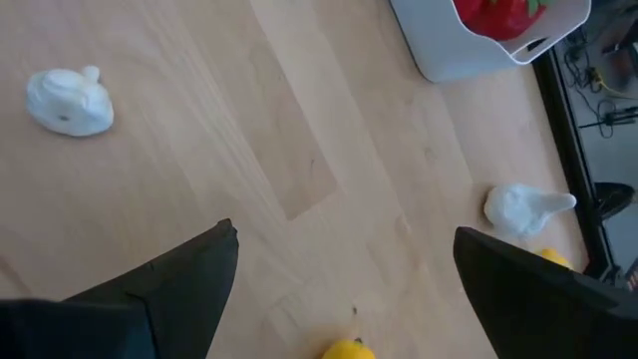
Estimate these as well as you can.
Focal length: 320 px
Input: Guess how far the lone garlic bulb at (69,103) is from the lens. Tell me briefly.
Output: 14.9 cm.
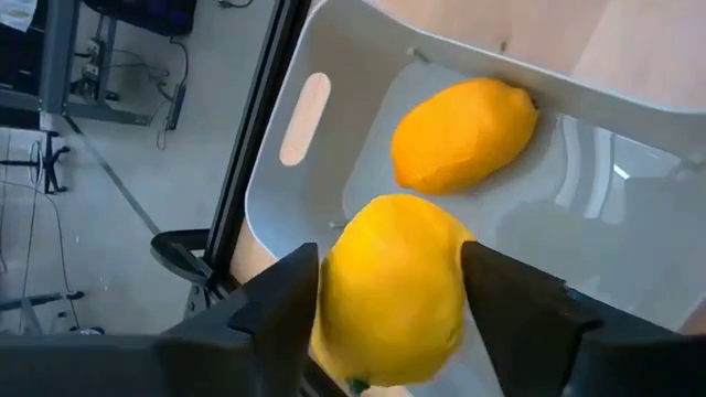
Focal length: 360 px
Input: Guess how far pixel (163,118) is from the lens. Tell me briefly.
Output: 235.3 cm.
